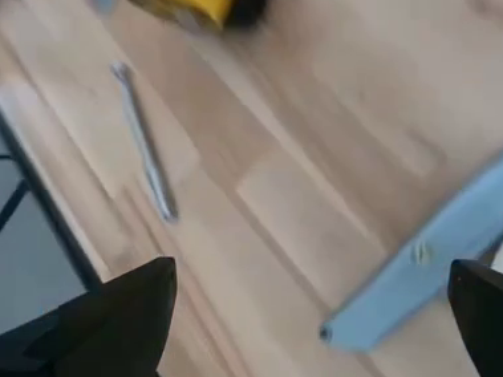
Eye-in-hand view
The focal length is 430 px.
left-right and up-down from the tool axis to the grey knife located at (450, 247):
right 74 millimeters, down 38 millimeters
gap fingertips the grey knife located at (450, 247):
120 millimeters
